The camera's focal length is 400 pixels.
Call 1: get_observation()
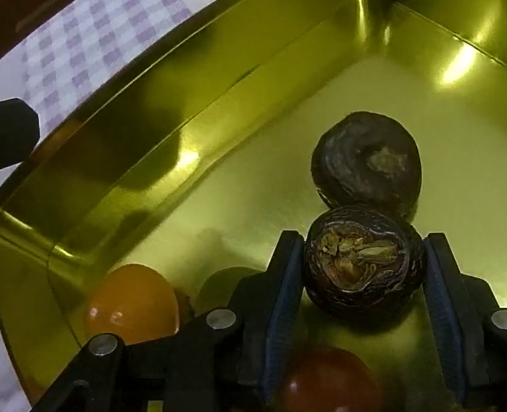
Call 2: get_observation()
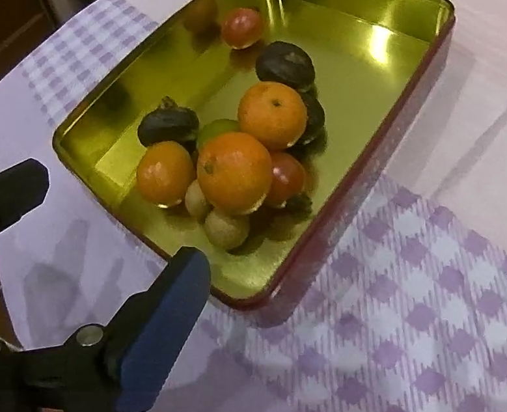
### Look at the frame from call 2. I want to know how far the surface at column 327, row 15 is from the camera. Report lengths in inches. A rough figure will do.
12 in

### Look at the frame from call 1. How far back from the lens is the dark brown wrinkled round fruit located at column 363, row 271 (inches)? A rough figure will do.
4 in

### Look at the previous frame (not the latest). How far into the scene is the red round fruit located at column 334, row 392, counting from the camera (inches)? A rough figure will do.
4 in

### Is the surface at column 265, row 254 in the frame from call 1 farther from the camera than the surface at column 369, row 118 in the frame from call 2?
no

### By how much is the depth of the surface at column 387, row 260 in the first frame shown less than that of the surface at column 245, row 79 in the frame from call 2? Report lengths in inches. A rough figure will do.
7 in

